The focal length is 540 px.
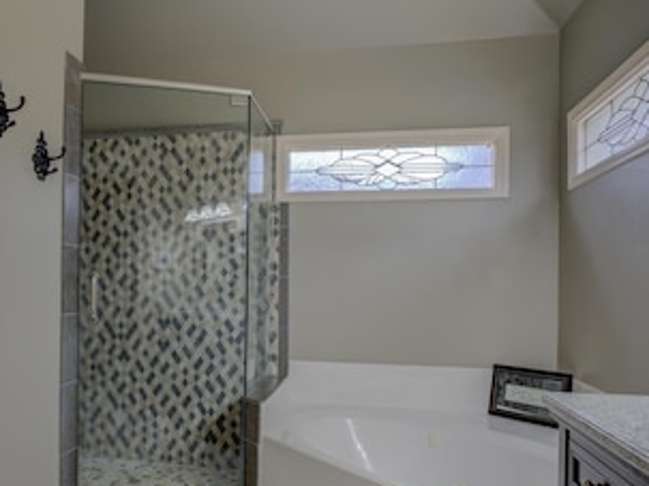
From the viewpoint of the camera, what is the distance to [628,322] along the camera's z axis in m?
2.30

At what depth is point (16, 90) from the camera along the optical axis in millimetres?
1808

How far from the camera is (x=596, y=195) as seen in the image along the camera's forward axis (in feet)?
8.72

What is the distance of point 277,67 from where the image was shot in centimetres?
336

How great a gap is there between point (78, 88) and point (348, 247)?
66.0 inches

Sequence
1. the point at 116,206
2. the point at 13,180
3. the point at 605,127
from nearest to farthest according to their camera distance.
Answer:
the point at 13,180, the point at 605,127, the point at 116,206

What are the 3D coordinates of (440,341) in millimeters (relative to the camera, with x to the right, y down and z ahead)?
(621, 566, 3119)

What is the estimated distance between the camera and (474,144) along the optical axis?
3.21 m

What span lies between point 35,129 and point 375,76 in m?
2.01

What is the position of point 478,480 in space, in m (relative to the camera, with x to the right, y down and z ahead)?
(0.73, 1.16, 2.66)

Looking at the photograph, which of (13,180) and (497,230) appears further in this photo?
(497,230)

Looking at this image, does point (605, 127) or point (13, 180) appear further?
point (605, 127)

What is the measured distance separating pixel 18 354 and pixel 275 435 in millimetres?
1159

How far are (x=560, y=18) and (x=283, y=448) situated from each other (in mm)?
2587

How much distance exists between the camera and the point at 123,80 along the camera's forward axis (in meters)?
2.56

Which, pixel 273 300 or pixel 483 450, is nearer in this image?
pixel 483 450

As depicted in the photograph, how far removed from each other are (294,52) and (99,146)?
1.30 metres

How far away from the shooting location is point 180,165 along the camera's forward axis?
317cm

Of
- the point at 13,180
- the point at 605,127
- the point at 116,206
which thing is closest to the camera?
the point at 13,180

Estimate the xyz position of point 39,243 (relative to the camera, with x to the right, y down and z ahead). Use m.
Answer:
(-1.07, 0.00, 1.90)

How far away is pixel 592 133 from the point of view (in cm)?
276

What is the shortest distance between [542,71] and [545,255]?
100cm

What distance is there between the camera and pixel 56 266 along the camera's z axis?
2.00 m
